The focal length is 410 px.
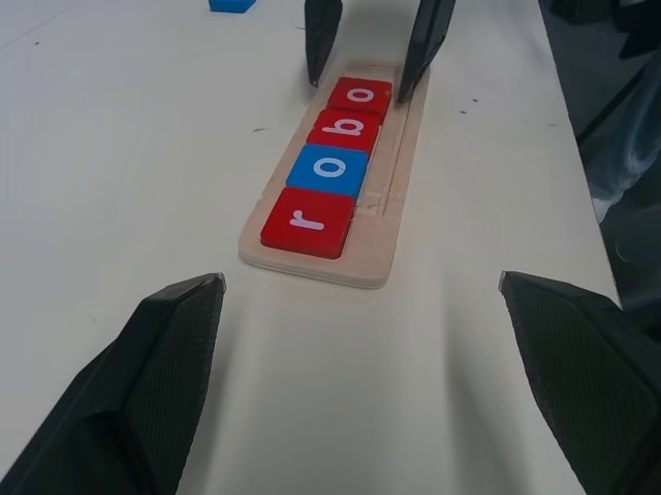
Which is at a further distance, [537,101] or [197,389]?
[537,101]

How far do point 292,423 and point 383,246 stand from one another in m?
0.072

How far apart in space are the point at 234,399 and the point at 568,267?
0.133 m

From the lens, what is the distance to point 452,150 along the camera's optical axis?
207mm

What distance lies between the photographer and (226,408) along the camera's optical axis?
126 millimetres

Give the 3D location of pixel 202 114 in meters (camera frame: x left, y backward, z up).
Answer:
(0.074, -0.233, 0.077)

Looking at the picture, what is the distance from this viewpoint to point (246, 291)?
154mm

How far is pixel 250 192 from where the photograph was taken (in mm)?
190

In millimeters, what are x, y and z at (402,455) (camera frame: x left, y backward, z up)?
(-20, -116, -60)

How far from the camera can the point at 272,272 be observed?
0.159 m

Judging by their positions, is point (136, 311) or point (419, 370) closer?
point (136, 311)

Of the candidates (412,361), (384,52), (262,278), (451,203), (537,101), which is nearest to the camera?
(412,361)

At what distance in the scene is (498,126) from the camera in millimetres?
220

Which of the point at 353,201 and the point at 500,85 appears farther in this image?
the point at 500,85

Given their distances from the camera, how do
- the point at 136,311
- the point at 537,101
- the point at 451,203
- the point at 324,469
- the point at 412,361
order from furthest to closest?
1. the point at 537,101
2. the point at 451,203
3. the point at 412,361
4. the point at 324,469
5. the point at 136,311

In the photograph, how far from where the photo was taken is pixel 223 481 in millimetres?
113

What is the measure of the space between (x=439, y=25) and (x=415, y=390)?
0.581 feet

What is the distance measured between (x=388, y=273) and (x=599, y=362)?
88 mm

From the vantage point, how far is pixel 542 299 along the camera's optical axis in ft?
0.284

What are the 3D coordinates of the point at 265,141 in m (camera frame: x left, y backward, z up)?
(0.035, -0.215, 0.056)

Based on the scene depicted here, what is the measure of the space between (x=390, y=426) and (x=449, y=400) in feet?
0.067

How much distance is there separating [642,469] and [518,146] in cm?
17.7

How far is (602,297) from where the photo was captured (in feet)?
0.256
